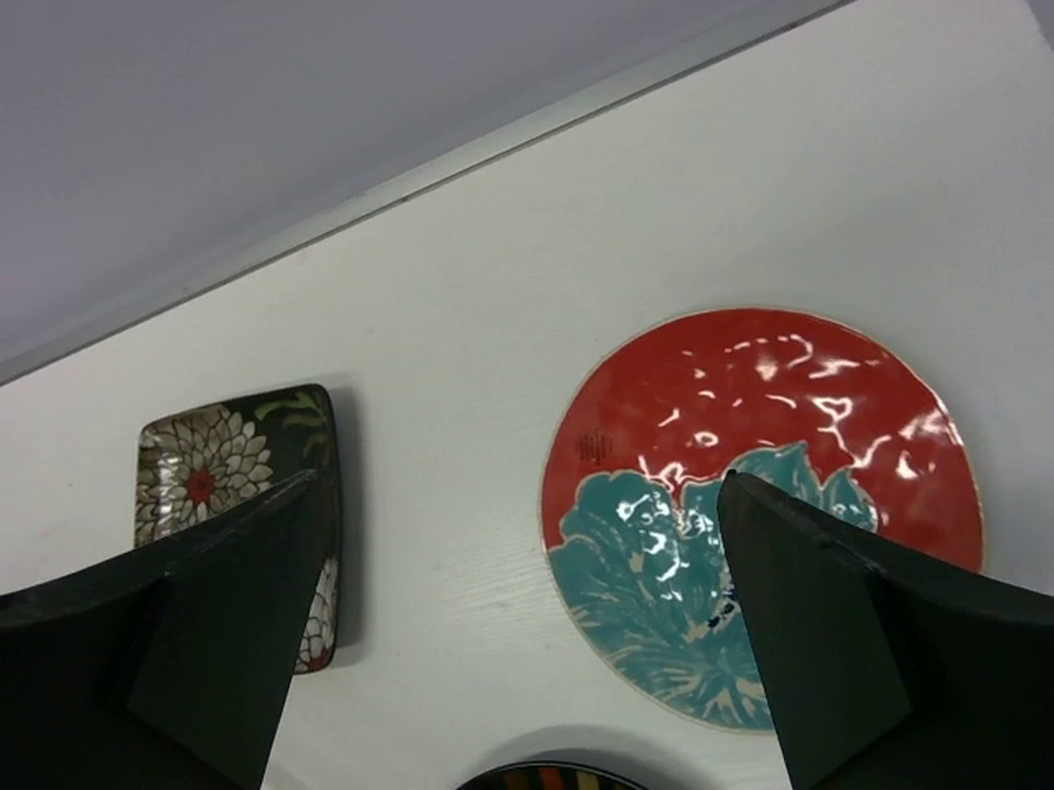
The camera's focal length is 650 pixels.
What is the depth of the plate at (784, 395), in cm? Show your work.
Physical span ≈ 21.3 cm
Opposite edges: (579, 627), (912, 371)
Apparent span = √((912 − 579)² + (627 − 371)²) = 420 px
Distance from the camera = focal length × physical span ÷ apparent span = 650 × 21.3 ÷ 420 = 33.0 cm
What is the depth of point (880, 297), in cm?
34.5
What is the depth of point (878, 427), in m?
0.32
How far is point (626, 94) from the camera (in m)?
0.44
